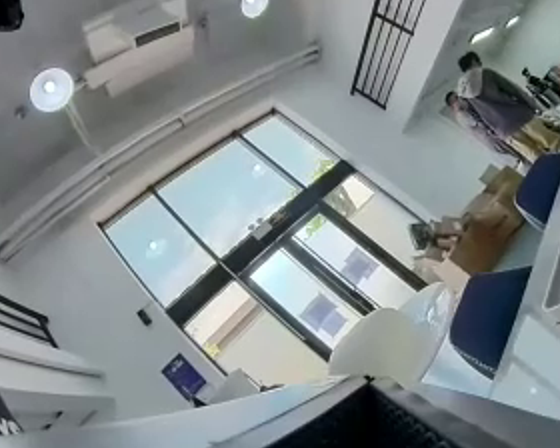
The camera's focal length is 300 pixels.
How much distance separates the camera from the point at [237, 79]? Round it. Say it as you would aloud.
four hundred eighty centimetres

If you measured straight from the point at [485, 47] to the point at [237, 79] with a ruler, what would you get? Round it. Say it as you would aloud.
four hundred forty-four centimetres

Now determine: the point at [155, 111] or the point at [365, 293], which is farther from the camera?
the point at [155, 111]

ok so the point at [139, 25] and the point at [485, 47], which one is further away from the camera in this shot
the point at [485, 47]

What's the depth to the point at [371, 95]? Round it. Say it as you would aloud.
five hundred five centimetres

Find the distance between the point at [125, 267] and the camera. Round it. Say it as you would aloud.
three hundred seventy-two centimetres

